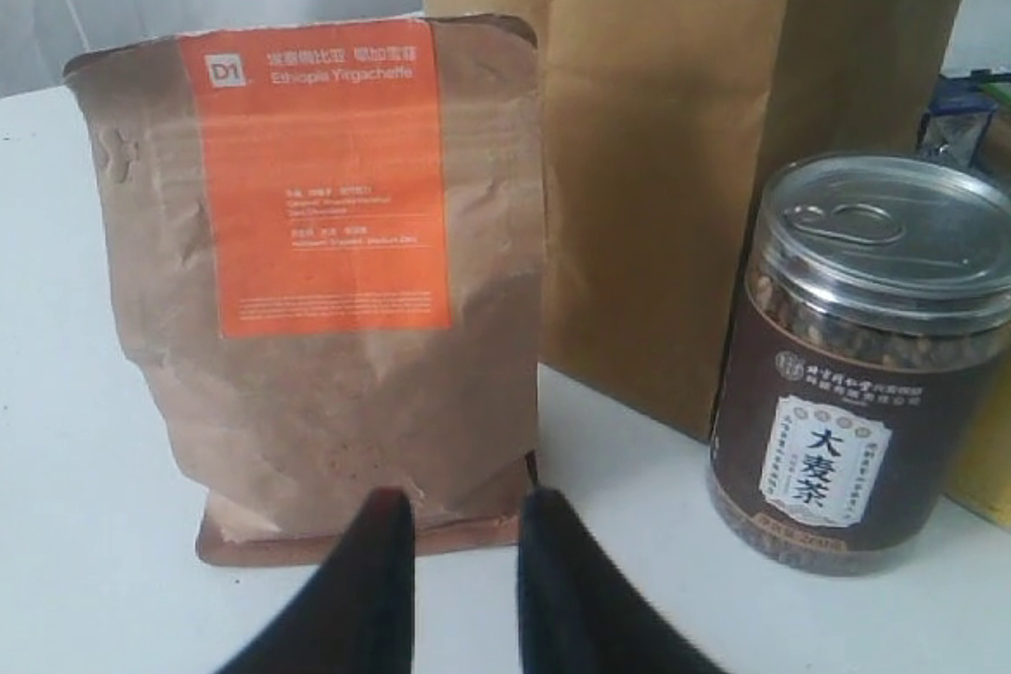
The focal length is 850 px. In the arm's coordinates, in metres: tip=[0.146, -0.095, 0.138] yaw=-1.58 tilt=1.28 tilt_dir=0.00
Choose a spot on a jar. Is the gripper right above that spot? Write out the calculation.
Jar: pixel (870, 336)
Where the gripper would land: below the image
Offset right in the image ≈ 0.107 m
Offset up in the image ≈ 0.102 m
Image right, in the arm's axes = (cos(yaw), sin(yaw)) = (cos(-1.58), sin(-1.58)) = (-0.009, -1.000)
Image up, in the arm's axes = (-sin(yaw), cos(yaw)) = (1.000, -0.009)
Move = offset right * image right + offset up * image up = 0.107 * (-0.009, -1.000) + 0.102 * (1.000, -0.009) = (0.101, -0.108) m
Goal = tip + move = (0.146, -0.095) + (0.101, -0.108) = (0.247, -0.203) m
Distance to move = sqrt(0.101^2 + (-0.108)^2) = 0.148 m
Lined up (within 0.02 m)? 0.148 >= 0.02, so no
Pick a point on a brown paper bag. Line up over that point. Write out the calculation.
Brown paper bag: pixel (705, 66)
Where the gripper would land: below the image
Offset right in the image ≈ 0.071 m
Offset up in the image ≈ 0.170 m
Image right, in the arm's axes = (cos(yaw), sin(yaw)) = (cos(-1.58), sin(-1.58)) = (-0.009, -1.000)
Image up, in the arm's axes = (-sin(yaw), cos(yaw)) = (1.000, -0.009)
Move = offset right * image right + offset up * image up = 0.071 * (-0.009, -1.000) + 0.170 * (1.000, -0.009) = (0.169, -0.073) m
Goal = tip + move = (0.146, -0.095) + (0.169, -0.073) = (0.315, -0.168) m
Distance to move = sqrt(0.169^2 + (-0.073)^2) = 0.184 m
Lined up already (within 0.02 m)? 0.184 >= 0.02, so no
